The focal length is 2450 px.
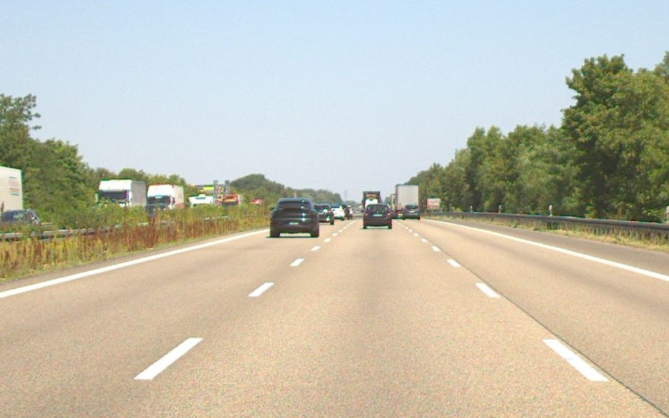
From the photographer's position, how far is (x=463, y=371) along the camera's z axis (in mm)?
20311

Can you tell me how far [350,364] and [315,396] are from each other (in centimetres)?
297

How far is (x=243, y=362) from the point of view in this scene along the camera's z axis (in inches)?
847

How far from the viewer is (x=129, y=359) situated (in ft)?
70.7

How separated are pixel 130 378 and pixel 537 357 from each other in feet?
14.3

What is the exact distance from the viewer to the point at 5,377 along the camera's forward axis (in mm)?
19451

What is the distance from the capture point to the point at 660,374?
20.2 metres

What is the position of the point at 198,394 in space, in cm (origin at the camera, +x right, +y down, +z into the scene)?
(-100, 135, 1804)

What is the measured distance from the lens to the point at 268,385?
62.1 feet

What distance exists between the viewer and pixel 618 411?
1681cm

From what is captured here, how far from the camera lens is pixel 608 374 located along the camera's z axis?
2012 centimetres

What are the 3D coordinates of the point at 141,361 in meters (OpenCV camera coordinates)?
(-1.69, 1.33, 21.48)

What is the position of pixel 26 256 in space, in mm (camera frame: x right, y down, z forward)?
(-5793, 891, 46105)

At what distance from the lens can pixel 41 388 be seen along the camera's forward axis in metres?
18.6

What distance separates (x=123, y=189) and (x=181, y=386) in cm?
5989

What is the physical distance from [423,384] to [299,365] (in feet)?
6.59
